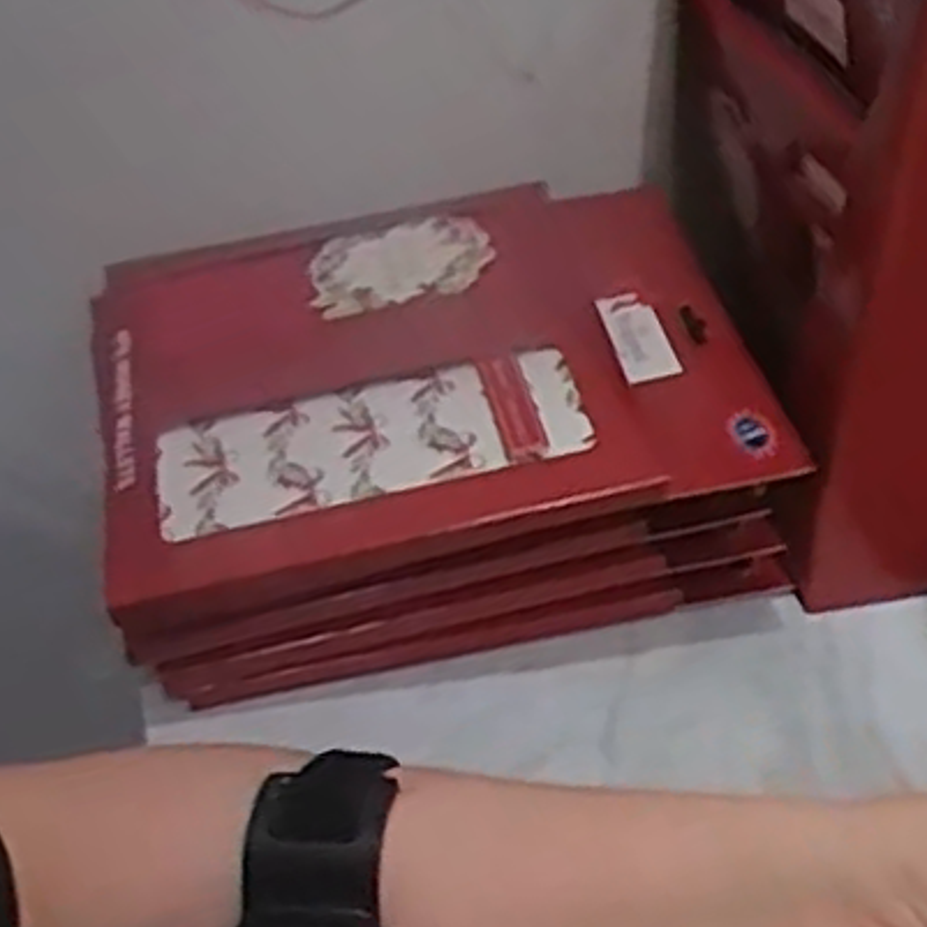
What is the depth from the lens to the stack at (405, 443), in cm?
53.6
